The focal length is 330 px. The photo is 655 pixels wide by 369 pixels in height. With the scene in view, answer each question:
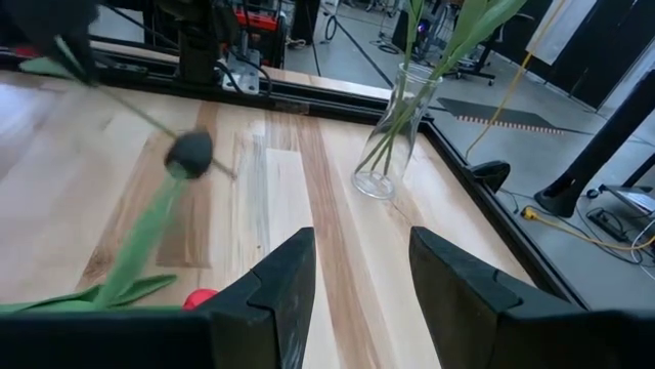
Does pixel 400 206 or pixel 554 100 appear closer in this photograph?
pixel 400 206

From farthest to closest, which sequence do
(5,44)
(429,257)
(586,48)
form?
1. (586,48)
2. (5,44)
3. (429,257)

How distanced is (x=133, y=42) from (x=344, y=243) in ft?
1.60

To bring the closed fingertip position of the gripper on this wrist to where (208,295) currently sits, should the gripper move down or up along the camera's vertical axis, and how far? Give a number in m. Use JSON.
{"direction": "down", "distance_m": 0.051}

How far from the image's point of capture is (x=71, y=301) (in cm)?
20.3

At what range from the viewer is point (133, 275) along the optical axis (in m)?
0.23

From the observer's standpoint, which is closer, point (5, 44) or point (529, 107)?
point (5, 44)

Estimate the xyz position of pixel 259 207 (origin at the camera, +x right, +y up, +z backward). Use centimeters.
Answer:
(-7.1, -2.1, -32.6)

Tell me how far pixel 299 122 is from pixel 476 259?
1.411 ft

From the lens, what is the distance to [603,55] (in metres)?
4.51

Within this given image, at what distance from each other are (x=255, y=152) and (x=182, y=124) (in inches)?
3.91

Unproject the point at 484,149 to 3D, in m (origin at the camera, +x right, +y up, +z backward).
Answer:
(1.278, 0.308, -2.766)

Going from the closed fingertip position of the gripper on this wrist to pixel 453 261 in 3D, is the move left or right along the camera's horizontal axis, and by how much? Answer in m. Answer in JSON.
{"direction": "right", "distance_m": 0.018}

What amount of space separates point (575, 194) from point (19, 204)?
8.767 ft

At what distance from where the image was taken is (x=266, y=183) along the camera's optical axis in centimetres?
35.7

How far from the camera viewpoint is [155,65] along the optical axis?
1.556 feet

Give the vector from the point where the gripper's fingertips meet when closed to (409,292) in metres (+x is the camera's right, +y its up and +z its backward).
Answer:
(0.058, -0.075, -0.180)

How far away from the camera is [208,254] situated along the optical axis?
268mm

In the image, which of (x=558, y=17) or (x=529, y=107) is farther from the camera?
(x=558, y=17)

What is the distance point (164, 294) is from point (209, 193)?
115 mm

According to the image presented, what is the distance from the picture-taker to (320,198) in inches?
14.23

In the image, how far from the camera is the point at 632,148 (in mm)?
3517

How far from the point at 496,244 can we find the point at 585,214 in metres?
2.55

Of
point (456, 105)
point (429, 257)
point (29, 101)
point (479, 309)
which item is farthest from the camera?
point (456, 105)

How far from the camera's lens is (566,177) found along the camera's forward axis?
2175 millimetres

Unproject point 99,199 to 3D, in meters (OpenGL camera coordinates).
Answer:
(-0.201, -0.012, -0.284)

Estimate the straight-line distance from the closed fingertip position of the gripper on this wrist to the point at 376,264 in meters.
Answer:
0.21
